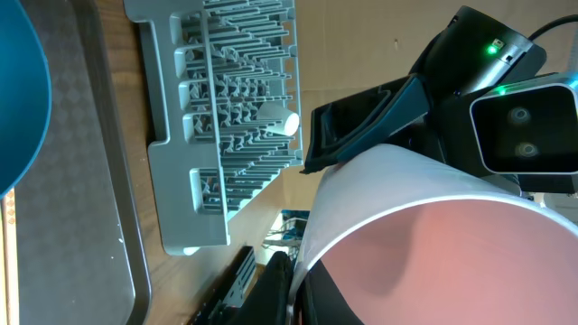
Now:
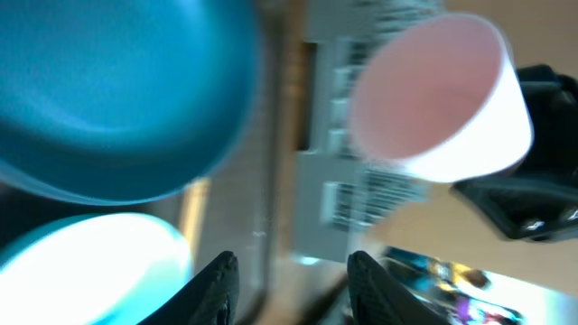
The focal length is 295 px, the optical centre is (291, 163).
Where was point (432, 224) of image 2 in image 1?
[316, 182]
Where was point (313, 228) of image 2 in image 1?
[187, 218]
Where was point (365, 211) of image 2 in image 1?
[245, 187]
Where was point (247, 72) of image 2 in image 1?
[39, 67]
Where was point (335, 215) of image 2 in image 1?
[204, 200]
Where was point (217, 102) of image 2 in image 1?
[3, 108]
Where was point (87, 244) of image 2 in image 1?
out of view
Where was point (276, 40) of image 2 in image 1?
[90, 21]
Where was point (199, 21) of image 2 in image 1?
out of view
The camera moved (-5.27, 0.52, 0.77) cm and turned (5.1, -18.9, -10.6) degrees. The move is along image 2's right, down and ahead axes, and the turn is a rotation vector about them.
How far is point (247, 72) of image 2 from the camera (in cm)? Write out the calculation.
In image 1: (39, 67)
Lens distortion: small
Without the rotation = (39, 67) rotated by (-5.1, 18.9, 10.6) degrees = (192, 81)
Shift in x = 192 - 247 = -55 px
Pixels from centre = 192 - 291 = -99 px
Depth = (focal length * move right - pixels from centre * move ahead) / shift = (295 * (-5.27) - (-99) * 0.77) / (-55) = (-1554.65 - (-76.23)) / (-55) = -1478.42 / (-55) = 26.9 cm
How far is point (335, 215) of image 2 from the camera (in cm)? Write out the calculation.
In image 1: (204, 200)
Lens distortion: small
Without the rotation = (204, 200) rotated by (-5.1, 18.9, 10.6) degrees = (295, 218)
Shift in x = 295 - 335 = -40 px
Pixels from centre = 295 - 291 = 4 px
Depth = (focal length * move right - pixels from centre * move ahead) / shift = (295 * (-5.27) - 4 * 0.77) / (-40) = (-1554.65 - 3.08) / (-40) = -1557.73 / (-40) = 38.9 cm
